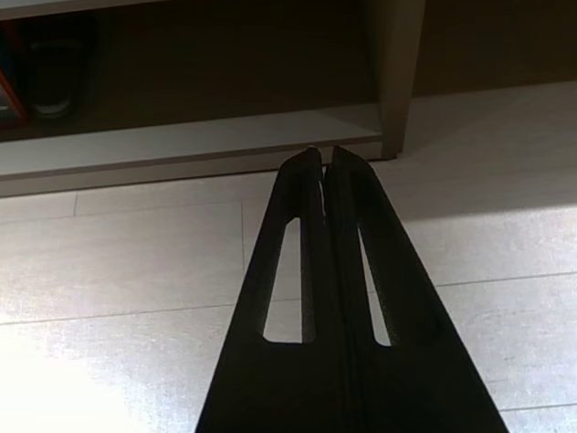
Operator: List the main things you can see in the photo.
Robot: Black gripper fingers, pale floor, open shelf unit, dark item
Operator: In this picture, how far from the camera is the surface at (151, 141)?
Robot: about 1.05 m
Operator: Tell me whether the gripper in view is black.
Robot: Yes, the gripper is black.
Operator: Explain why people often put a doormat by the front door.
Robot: A doormat catches dirt and water from shoes so less gets carried into the home.
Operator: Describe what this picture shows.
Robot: A black gripper points across a pale plank floor toward the base of an open wooden shelf unit with a dark, shadowy interior.
